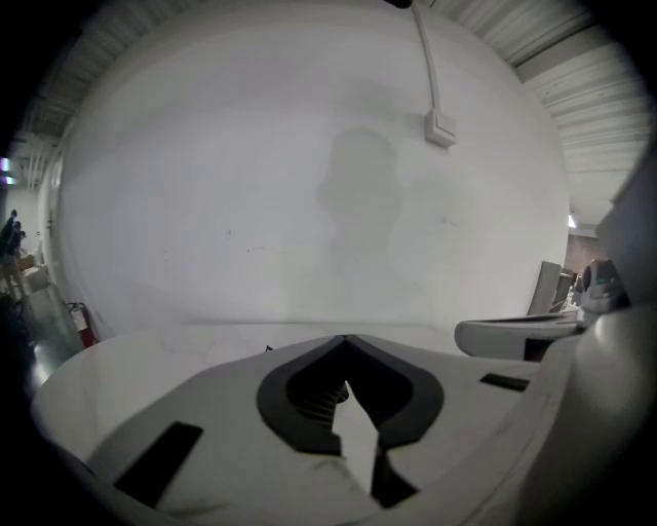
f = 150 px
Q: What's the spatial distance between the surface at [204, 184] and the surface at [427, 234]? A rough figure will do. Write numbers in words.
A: fifty-nine centimetres
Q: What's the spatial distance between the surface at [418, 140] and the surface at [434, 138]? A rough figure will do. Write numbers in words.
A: five centimetres
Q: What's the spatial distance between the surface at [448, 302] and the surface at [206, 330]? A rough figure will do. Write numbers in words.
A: sixty-seven centimetres
